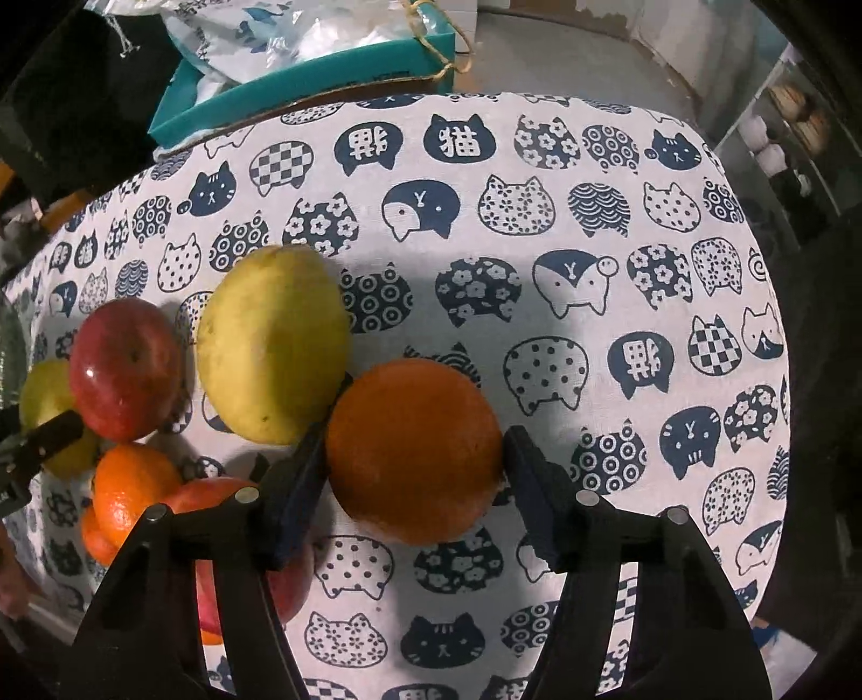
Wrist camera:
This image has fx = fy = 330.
Input: gripper aperture needed for the large orange?
A. 1.2 cm
B. 5.6 cm
C. 0.6 cm
D. 2.6 cm
Output: B
Input: Depth-wise, which is further back, the large orange or the cat-print tablecloth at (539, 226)?
A. the large orange
B. the cat-print tablecloth
Output: B
Input: Estimate the distance that separates the cat-print tablecloth and the large orange at (415, 450).
A. 3.7 cm
B. 6.9 cm
C. 13.1 cm
Output: C
